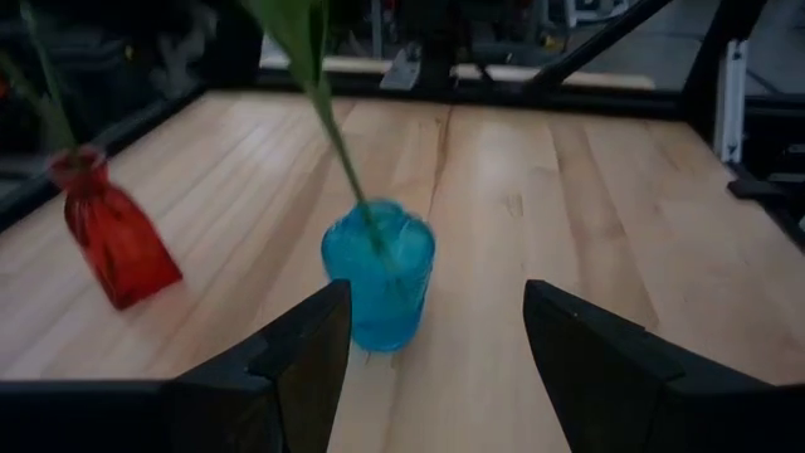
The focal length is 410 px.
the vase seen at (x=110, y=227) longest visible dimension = 0.115 m
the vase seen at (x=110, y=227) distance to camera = 0.283 m
